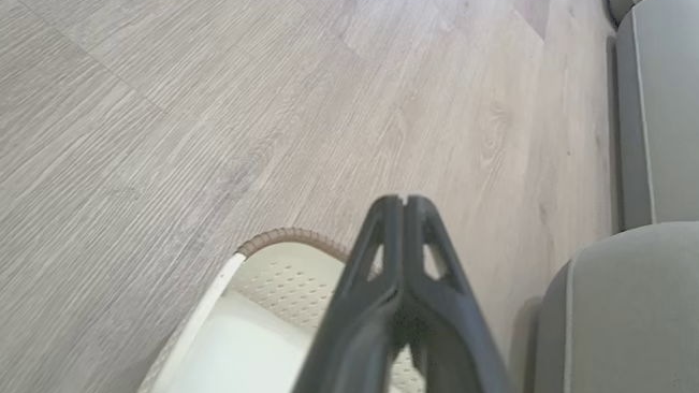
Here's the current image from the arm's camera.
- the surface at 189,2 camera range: 676 millimeters
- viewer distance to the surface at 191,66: 642 millimeters
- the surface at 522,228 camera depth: 918 millimeters
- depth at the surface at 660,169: 1072 millimeters
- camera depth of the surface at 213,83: 650 millimeters
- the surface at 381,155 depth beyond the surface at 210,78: 125 millimeters
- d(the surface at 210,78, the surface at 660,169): 948 millimeters
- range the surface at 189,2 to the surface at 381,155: 327 millimeters
